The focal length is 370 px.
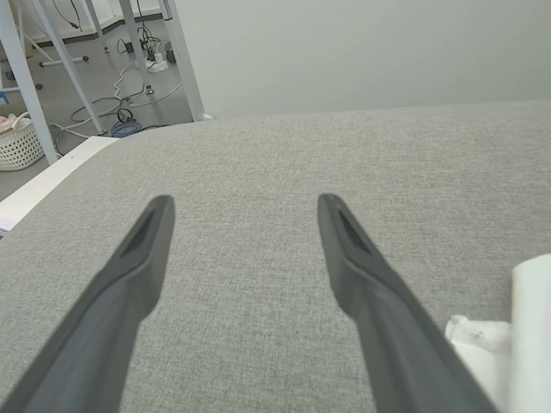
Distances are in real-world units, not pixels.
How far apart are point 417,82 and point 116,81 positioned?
5.248 ft

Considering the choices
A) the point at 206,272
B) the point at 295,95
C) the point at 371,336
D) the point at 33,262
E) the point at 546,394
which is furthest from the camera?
the point at 295,95

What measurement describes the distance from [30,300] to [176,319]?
114mm

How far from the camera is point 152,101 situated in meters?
1.446

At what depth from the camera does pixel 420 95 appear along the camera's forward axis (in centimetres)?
57.6

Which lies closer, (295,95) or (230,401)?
(230,401)

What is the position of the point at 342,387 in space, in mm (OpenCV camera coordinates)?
(28, 77, 162)

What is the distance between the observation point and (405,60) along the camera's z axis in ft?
1.789

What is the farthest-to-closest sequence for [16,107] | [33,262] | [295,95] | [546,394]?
[16,107] → [295,95] → [33,262] → [546,394]

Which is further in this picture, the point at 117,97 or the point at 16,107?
the point at 117,97

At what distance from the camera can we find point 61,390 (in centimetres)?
5.3

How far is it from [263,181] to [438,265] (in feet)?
0.434

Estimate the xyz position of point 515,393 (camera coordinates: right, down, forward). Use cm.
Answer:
(9.2, 7.2, 15.1)

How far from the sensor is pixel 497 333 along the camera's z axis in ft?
0.549

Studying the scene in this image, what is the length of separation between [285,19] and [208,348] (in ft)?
1.646

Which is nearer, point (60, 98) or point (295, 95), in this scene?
point (295, 95)

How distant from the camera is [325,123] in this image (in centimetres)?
35.2

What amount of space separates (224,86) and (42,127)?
0.651 metres

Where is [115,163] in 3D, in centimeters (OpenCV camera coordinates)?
(-16.7, -4.5, 35.7)

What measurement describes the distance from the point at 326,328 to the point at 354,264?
0.110 metres

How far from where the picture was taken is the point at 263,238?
9.14 inches

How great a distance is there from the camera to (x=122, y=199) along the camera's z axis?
11.71 inches

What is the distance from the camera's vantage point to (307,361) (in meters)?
0.171
